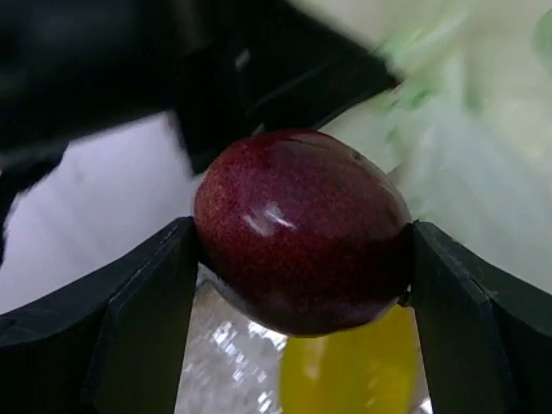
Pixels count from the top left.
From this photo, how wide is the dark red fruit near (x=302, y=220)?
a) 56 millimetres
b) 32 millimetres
a)
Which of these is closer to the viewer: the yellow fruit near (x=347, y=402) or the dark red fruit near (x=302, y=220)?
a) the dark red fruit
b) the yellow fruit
a)
